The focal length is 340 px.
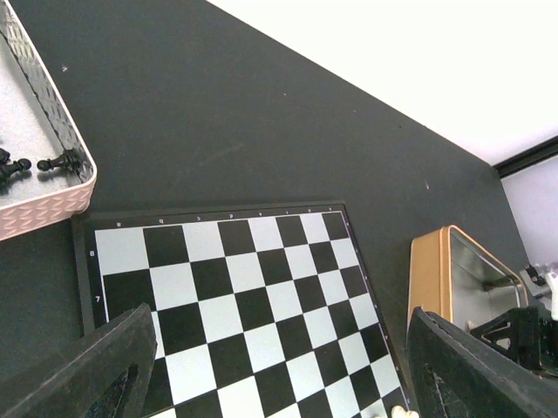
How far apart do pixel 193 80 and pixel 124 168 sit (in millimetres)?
139

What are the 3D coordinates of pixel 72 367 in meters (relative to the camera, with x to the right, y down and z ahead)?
(-0.037, 0.028, 0.061)

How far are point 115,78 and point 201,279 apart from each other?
204 mm

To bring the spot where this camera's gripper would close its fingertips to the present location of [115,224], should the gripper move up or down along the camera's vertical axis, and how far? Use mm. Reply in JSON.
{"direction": "up", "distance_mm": 23}

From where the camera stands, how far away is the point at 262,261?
1.009ft

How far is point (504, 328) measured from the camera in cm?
41.9

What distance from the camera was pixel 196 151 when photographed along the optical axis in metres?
0.333

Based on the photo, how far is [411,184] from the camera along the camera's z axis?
0.537 meters

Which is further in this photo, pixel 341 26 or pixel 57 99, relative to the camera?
pixel 341 26

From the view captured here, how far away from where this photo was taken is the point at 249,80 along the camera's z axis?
1.379ft

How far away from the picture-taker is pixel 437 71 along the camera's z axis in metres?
0.576

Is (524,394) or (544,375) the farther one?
(544,375)

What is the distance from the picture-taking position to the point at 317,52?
534 millimetres

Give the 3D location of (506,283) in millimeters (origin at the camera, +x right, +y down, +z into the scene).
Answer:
(342, 110, 512)

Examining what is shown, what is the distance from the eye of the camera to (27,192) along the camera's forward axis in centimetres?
23.9

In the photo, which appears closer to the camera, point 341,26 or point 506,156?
point 341,26

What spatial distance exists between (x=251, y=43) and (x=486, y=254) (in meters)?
0.435

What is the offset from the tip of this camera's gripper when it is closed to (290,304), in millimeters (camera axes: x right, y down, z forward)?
(9, 51, 211)

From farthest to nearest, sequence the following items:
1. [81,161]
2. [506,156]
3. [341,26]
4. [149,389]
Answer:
[506,156] → [341,26] → [81,161] → [149,389]

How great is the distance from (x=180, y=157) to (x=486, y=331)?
16.92 inches

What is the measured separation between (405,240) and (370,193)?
81mm

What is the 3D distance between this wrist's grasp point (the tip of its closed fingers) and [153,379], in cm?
17.3

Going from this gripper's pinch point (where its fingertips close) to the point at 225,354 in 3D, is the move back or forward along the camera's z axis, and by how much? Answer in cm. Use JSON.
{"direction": "forward", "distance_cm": 16.1}

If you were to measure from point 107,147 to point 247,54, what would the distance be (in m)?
0.236

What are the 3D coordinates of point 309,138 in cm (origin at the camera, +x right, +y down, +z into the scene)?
(3.7, -9.3, 43.9)

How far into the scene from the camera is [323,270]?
1.129 feet

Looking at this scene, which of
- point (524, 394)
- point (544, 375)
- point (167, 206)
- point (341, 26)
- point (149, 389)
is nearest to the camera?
point (524, 394)
